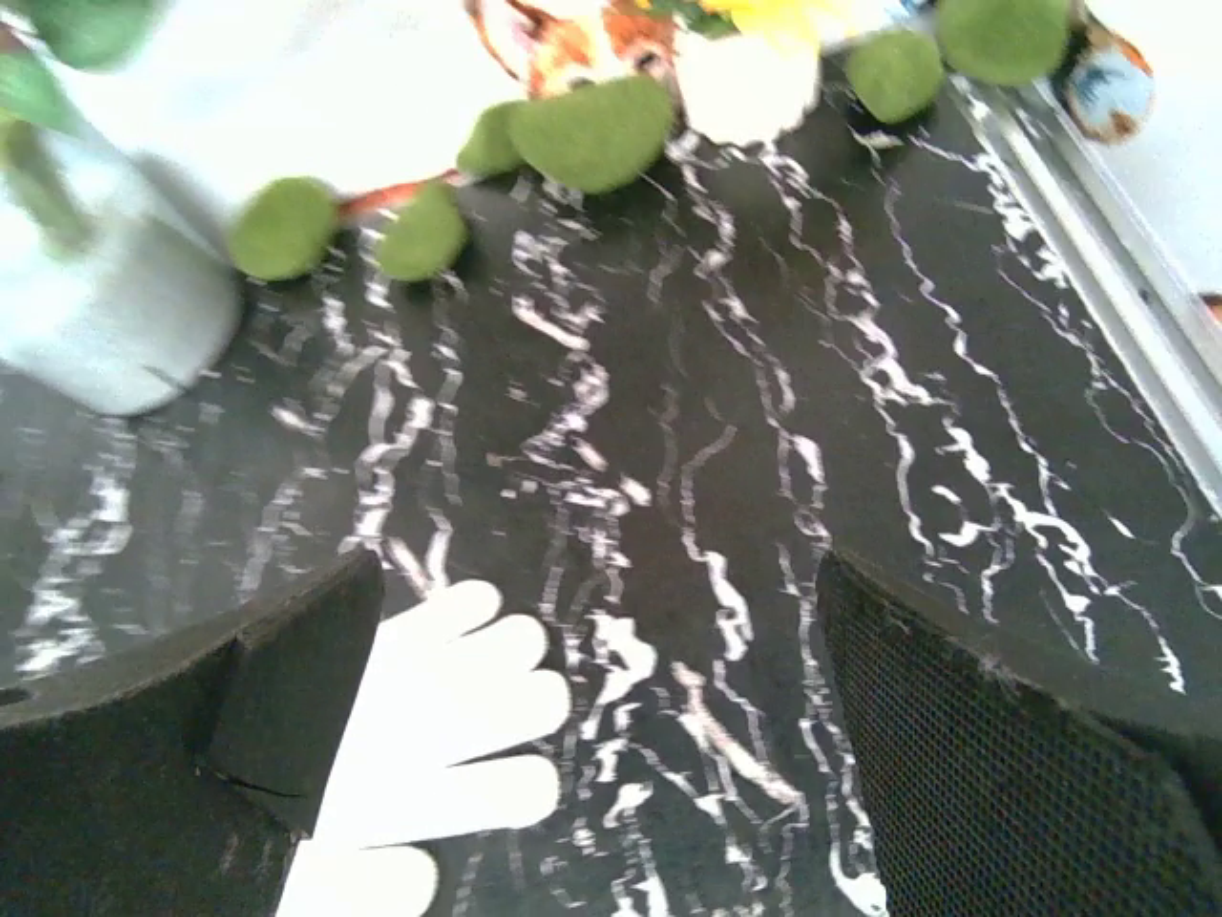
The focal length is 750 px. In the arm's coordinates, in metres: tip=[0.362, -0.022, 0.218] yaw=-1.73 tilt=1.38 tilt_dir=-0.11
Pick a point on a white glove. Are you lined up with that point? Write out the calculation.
White glove: at (455, 692)
Spot straight below the gripper: (739, 736)
Offset right in the picture ≈ -0.132 m
Offset up in the picture ≈ 0.024 m
Picture right, in the arm's axes = (cos(yaw), sin(yaw)) = (cos(-1.73), sin(-1.73)) = (-0.159, -0.987)
Picture up, in the arm's axes = (-sin(yaw), cos(yaw)) = (0.987, -0.159)
Move = offset right * picture right + offset up * picture up = -0.132 * (-0.159, -0.987) + 0.024 * (0.987, -0.159) = (0.045, 0.126) m
Goal = tip + move = (0.362, -0.022) + (0.045, 0.126) = (0.407, 0.104) m
Length of the move = sqrt(0.045^2 + 0.126^2) = 0.134 m
Lined up (within 0.02 m)? 0.134 >= 0.02, so no
